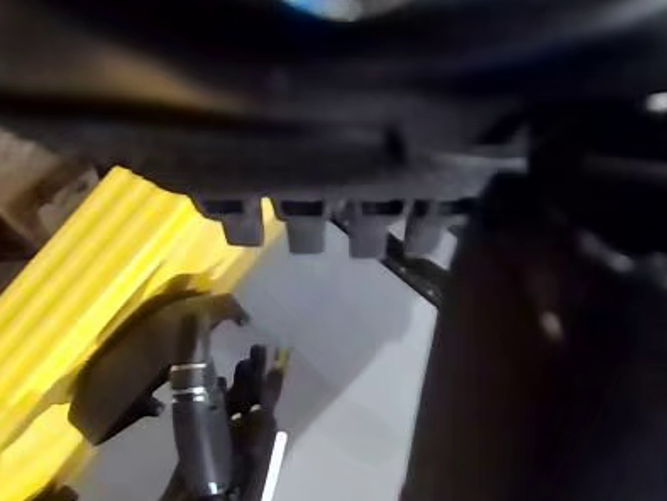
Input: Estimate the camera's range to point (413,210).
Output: The distance between the camera and point (413,210) comes out to 4.8 inches.
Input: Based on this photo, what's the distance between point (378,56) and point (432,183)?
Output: Point (378,56) and point (432,183) sit about 0.8 inches from each other.
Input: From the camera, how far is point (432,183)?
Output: From the lens, point (432,183) is about 2.5 inches away.
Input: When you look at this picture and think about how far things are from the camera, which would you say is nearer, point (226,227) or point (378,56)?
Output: In this photo, of point (226,227) and point (378,56), the one closer to the camera is point (378,56).
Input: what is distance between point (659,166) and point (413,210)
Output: distance from point (659,166) to point (413,210) is roughly 2.9 inches
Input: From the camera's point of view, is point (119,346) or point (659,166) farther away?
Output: Comparing point (119,346) and point (659,166), the more distant object is point (119,346).
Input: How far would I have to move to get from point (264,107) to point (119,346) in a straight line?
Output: The straight-line distance between point (264,107) and point (119,346) is 14.2 inches.
